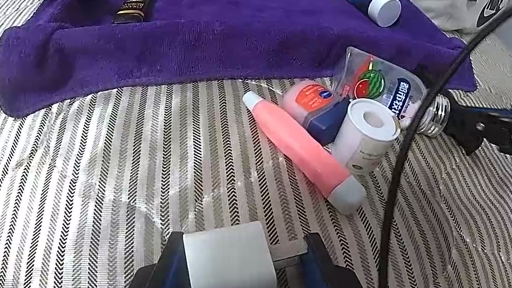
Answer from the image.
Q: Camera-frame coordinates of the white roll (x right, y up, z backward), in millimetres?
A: (59, 13, -140)
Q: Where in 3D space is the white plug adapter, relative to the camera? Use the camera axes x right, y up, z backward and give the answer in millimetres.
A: (-5, -34, -97)
